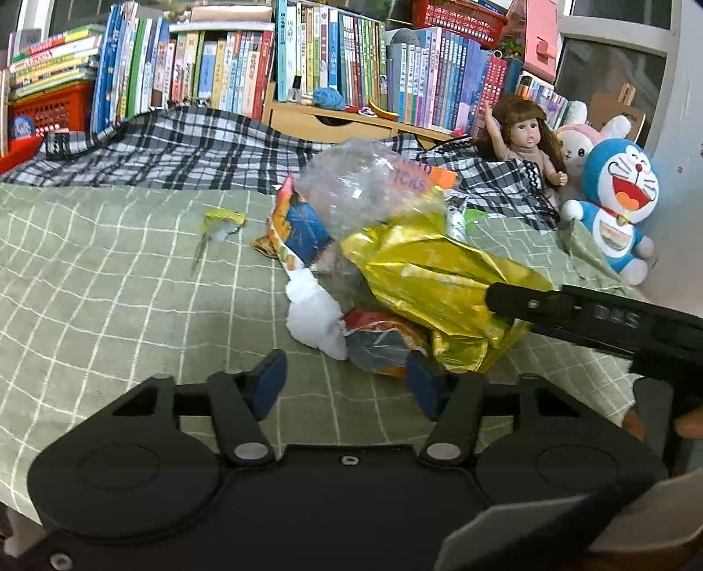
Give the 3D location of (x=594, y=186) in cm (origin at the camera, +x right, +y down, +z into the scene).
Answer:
(42.7, -15.8, 44.0)

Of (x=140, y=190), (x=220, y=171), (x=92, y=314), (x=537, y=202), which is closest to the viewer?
(x=92, y=314)

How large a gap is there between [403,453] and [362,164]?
0.750 feet

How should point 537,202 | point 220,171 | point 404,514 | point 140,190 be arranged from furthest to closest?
point 537,202
point 220,171
point 140,190
point 404,514

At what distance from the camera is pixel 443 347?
17.5cm

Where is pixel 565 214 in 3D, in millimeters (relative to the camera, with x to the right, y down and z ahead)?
(370, -108, 468)

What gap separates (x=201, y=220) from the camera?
0.939 feet

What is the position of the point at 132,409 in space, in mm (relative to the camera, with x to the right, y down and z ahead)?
(-60, 37, 71)

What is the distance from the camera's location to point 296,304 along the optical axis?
0.21 meters

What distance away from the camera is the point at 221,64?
505 mm

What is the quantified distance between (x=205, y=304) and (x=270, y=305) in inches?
1.87

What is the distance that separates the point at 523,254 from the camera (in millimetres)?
397

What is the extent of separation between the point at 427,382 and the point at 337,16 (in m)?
0.69

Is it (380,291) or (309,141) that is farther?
(309,141)

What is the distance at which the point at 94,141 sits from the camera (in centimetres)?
43.6

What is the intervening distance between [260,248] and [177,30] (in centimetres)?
52.1

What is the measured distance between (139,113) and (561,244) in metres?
0.79

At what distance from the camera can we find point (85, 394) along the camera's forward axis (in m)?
0.13

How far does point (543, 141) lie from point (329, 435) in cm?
66.9

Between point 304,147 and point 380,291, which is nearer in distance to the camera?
point 380,291

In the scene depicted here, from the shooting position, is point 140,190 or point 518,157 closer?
point 140,190

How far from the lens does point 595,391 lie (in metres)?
0.22

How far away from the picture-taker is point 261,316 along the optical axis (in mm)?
221
